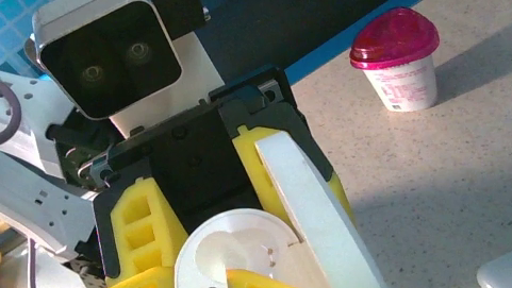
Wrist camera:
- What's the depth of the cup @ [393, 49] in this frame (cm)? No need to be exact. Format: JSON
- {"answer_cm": 48}
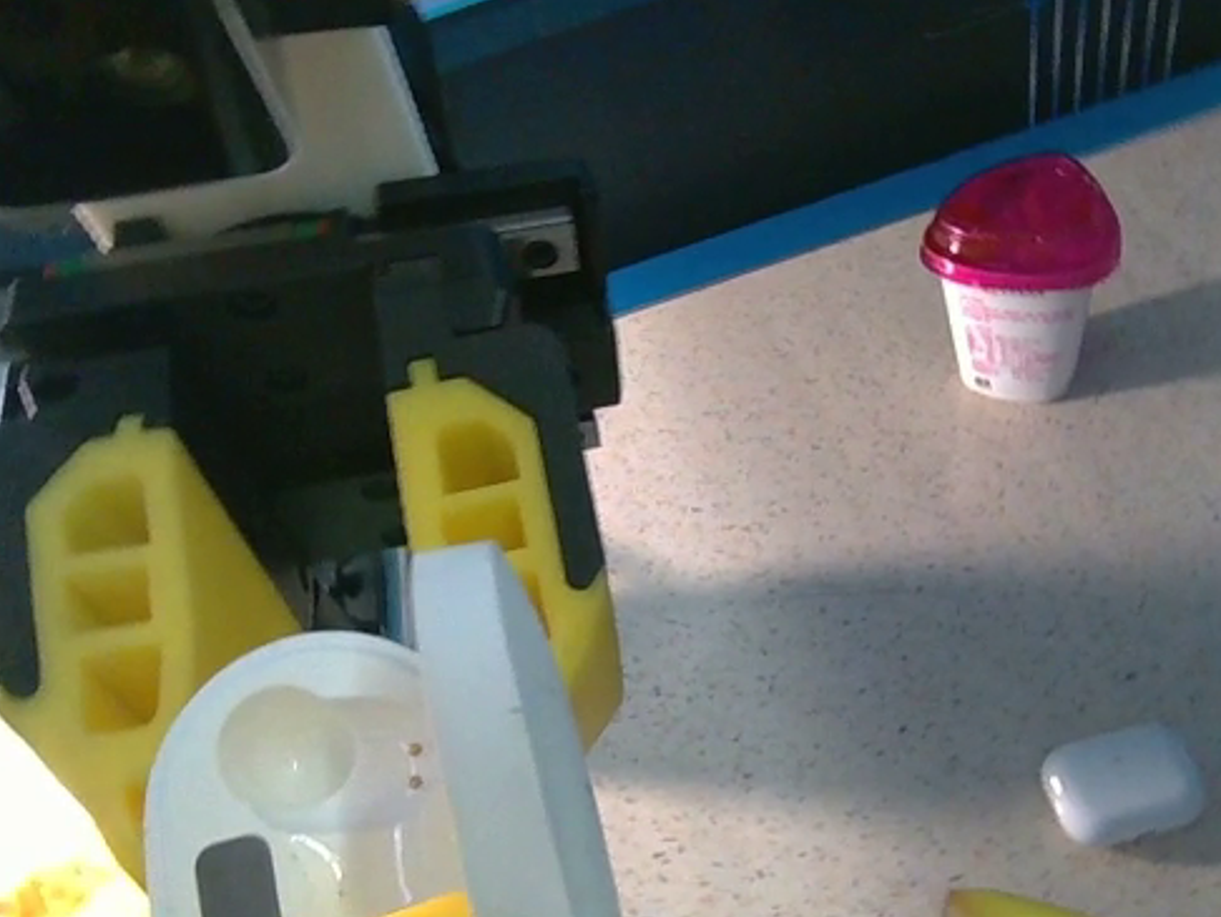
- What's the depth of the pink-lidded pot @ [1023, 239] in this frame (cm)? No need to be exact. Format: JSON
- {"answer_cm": 49}
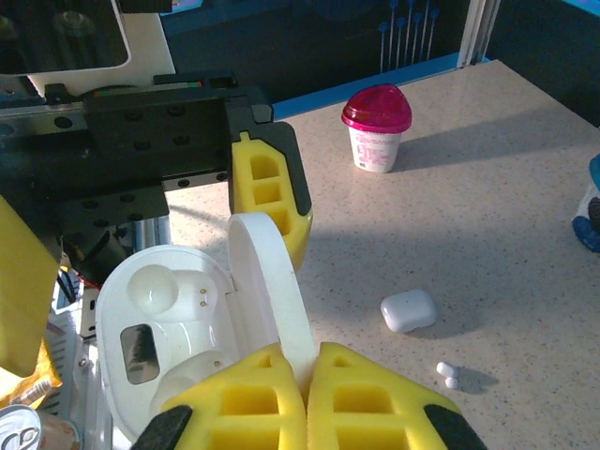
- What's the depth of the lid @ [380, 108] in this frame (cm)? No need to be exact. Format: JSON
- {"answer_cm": 51}
